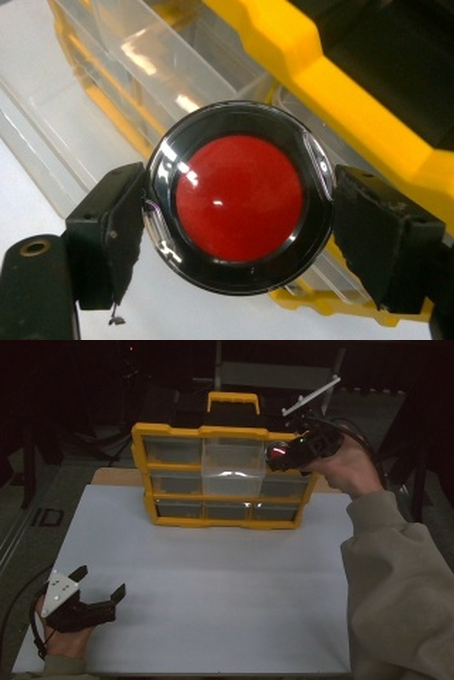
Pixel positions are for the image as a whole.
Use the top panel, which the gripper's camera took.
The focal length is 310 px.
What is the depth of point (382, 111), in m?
0.109
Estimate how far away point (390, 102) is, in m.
0.111
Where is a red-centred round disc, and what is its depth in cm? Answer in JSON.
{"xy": [238, 198], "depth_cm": 8.4}
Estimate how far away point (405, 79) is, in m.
0.114
